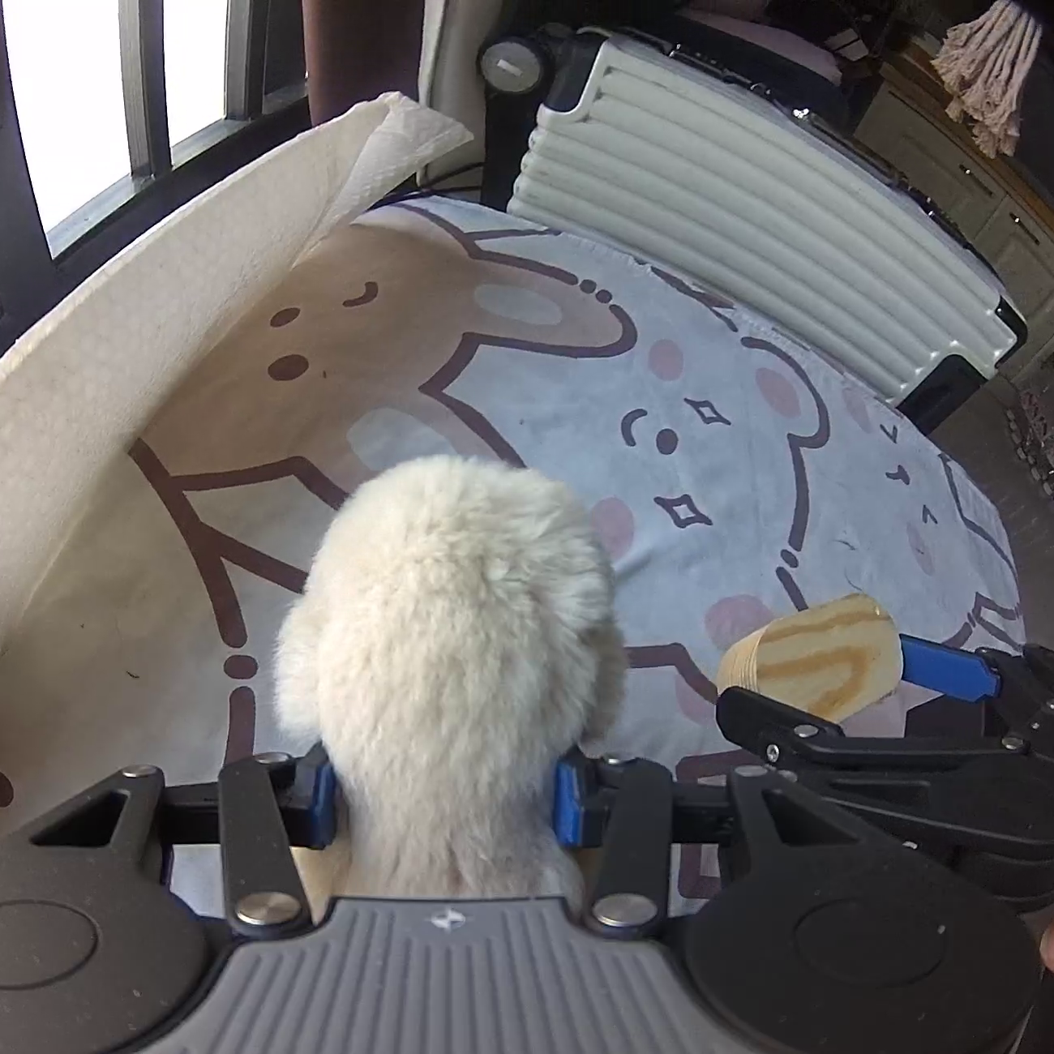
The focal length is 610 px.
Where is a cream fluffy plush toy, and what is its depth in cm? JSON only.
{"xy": [449, 649], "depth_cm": 11.4}
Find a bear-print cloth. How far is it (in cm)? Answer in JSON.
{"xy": [747, 485], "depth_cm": 36.4}
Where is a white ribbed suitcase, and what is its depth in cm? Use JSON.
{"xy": [679, 166], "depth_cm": 36.8}
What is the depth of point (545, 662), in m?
0.117
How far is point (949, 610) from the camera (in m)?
0.367
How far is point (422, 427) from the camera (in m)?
0.335
